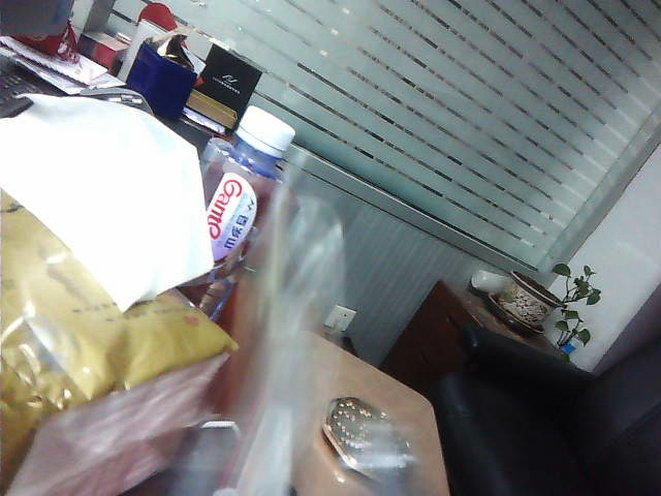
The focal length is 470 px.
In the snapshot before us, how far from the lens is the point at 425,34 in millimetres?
1332

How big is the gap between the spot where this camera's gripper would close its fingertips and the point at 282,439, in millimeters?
95

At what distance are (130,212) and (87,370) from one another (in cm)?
8.1

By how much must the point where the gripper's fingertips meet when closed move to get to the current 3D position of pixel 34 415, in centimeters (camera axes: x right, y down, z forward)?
(-8.6, 1.4, 5.2)

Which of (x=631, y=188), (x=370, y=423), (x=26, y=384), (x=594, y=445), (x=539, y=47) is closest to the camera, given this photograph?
(x=26, y=384)

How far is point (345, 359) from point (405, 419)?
46 millimetres

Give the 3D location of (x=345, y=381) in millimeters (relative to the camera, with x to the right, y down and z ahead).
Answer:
(3, 69, 245)

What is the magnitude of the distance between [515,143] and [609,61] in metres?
0.393

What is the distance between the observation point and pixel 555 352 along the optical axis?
153.8 centimetres

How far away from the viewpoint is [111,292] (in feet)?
0.651

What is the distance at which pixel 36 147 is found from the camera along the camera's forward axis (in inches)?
9.70

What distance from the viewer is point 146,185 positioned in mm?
227

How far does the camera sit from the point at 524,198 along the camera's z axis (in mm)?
1648

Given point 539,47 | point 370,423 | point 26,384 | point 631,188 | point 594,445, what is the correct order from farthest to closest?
point 631,188 > point 539,47 > point 594,445 > point 370,423 > point 26,384

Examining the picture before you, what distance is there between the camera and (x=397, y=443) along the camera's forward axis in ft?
0.724

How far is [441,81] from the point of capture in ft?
4.588

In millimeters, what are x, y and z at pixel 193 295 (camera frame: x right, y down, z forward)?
(-94, 29, 302)

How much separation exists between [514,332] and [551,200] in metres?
0.509

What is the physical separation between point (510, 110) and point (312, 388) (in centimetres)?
147.9

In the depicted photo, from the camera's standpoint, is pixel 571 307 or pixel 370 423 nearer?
pixel 370 423

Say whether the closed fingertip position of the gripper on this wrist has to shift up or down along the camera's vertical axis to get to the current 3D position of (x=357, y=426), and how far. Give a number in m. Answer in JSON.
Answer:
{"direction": "down", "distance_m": 0.041}

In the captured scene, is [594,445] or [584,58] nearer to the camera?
[594,445]

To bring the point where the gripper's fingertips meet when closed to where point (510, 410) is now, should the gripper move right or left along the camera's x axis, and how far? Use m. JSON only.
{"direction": "right", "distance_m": 0.455}

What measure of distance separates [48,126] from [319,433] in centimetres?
21.6

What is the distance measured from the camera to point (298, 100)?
1308 mm

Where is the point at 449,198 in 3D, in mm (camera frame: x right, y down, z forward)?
(369, -168, 1568)

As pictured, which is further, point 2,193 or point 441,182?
point 441,182
